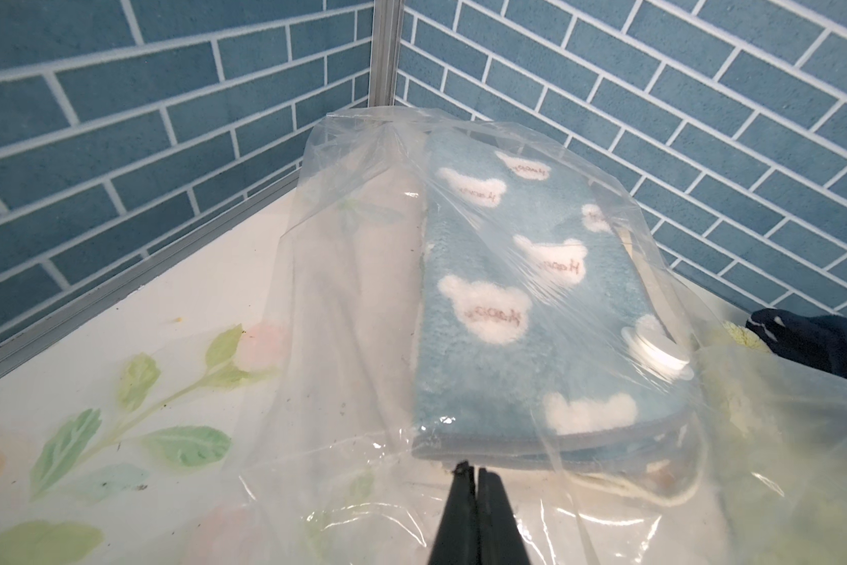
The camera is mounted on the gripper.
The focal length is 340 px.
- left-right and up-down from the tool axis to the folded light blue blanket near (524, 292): Right: 0.041 m, down: 0.044 m.
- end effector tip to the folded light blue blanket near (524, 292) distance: 0.187 m.
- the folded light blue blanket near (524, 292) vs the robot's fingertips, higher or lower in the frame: Higher.
